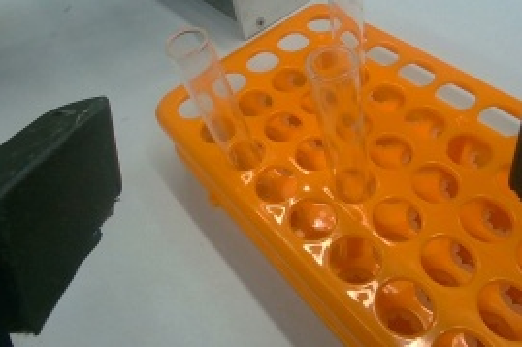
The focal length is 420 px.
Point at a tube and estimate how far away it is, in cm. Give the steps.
Pixel: (189, 49)
Edges: (198, 108), (231, 92)
Apparent size = √((231 − 198)² + (108 − 92)²) = 37 px
True size ≈ 1.3 cm
Distance = focal length × true size ÷ apparent size = 420 × 1.3 ÷ 37 = 14.8 cm
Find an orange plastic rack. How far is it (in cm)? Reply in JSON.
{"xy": [425, 266], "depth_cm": 14.7}
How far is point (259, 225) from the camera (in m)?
0.167
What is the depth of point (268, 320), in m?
0.187
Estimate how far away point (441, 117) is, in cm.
18.8
